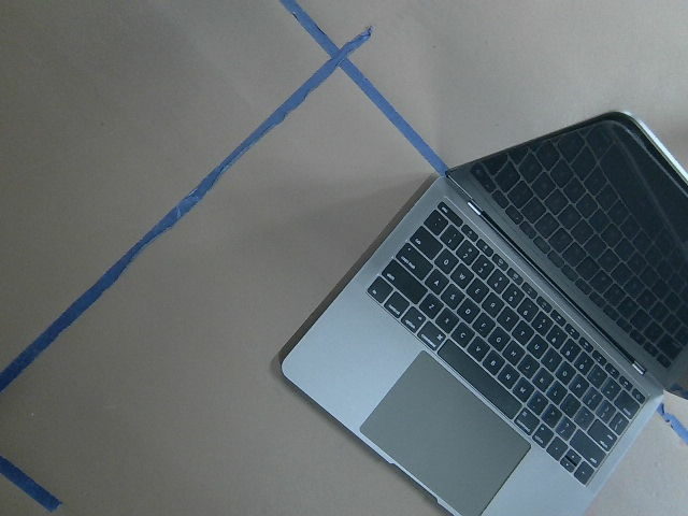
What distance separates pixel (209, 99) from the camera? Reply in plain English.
It's roughly 0.388 m from the lens.
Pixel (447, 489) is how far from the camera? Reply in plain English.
0.429 m.
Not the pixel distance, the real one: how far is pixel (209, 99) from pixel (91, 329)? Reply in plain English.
Approximately 0.195 m.
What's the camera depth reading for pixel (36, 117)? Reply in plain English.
Roughly 0.361 m.
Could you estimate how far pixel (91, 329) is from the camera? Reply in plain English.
Looks like 0.369 m.
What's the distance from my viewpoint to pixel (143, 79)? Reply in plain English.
I'd say 0.377 m.
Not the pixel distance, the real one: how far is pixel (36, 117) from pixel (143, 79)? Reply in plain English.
~0.081 m
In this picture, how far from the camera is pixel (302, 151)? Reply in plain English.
It's about 0.404 m away.
